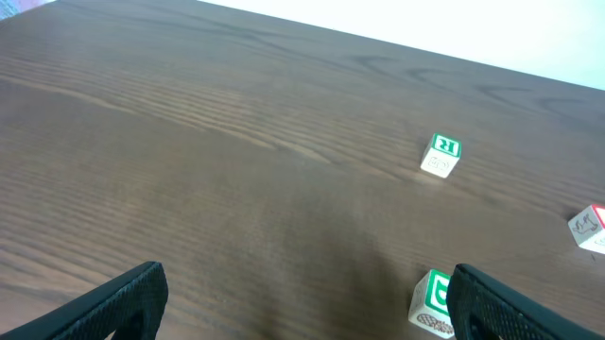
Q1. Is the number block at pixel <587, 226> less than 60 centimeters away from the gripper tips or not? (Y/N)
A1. Y.

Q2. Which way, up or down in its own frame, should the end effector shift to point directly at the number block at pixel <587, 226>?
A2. Down.

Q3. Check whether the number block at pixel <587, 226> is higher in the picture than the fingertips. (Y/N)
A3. Y.

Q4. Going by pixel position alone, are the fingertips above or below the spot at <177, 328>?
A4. Above.

